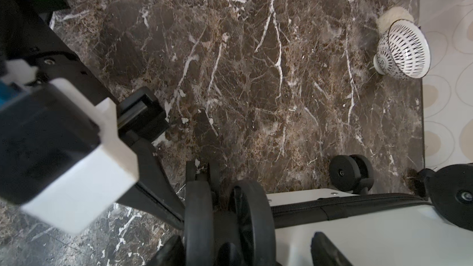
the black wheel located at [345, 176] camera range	12.2 inches
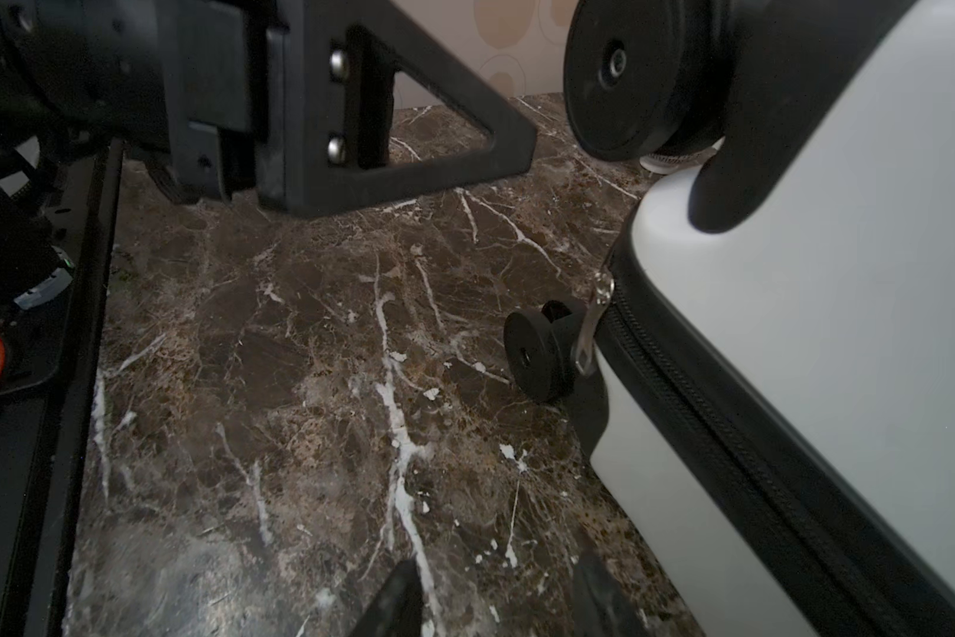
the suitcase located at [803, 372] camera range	4.1 inches
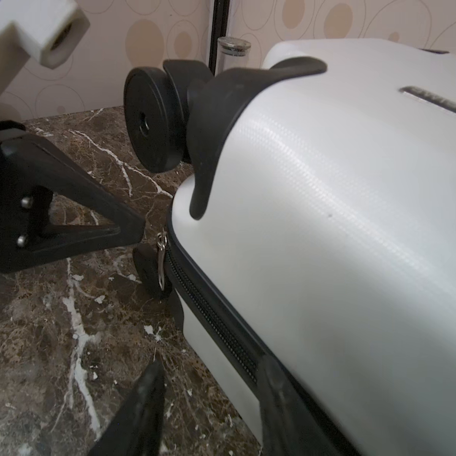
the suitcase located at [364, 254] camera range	3.1 inches
